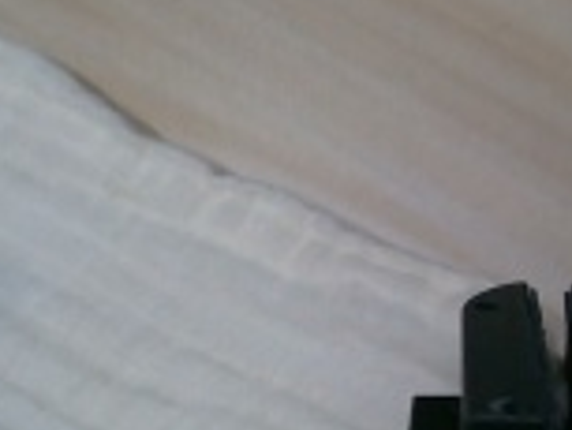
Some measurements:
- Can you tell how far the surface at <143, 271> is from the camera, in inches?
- 5.9 in
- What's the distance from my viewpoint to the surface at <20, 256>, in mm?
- 158 mm
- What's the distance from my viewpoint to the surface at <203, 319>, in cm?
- 14.2 cm
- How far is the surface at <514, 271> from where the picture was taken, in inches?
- 5.2 in
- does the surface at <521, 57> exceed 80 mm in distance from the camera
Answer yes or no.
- Yes
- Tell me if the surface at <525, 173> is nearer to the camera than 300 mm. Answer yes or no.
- Yes
